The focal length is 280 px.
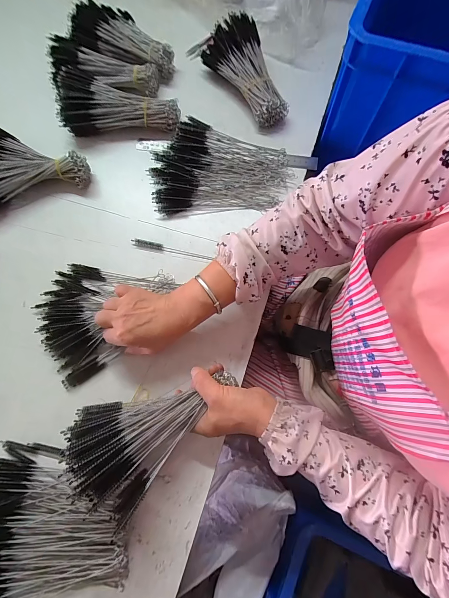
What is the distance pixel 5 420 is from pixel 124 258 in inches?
11.13

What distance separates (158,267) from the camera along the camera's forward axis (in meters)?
0.448

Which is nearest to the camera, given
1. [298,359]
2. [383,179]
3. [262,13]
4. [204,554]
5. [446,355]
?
[446,355]

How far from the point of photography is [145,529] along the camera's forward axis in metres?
0.353

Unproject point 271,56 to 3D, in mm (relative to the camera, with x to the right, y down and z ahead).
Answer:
(96, -495, 572)

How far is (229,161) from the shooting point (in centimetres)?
48.8

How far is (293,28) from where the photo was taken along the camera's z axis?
53.3cm

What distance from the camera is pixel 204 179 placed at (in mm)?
475

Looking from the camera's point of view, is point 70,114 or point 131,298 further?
point 70,114

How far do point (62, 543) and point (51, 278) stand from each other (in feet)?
1.163

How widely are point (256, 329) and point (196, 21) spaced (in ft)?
2.373

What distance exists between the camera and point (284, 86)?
601mm

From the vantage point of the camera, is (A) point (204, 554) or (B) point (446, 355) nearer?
(B) point (446, 355)

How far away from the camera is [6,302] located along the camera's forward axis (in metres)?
0.444

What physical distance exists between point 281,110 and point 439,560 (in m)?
0.619

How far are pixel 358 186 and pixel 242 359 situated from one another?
26.1cm

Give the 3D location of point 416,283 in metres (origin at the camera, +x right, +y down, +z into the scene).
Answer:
(0.148, -0.012, 0.217)

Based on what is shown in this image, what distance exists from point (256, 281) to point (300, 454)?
190mm

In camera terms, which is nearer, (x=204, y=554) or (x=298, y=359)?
(x=298, y=359)

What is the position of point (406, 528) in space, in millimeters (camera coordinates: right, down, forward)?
(162, 204, 250)

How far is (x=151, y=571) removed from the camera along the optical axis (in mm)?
340

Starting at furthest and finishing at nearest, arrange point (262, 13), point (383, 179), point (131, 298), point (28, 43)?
point (28, 43) > point (262, 13) > point (131, 298) > point (383, 179)

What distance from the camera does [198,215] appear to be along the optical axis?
477mm
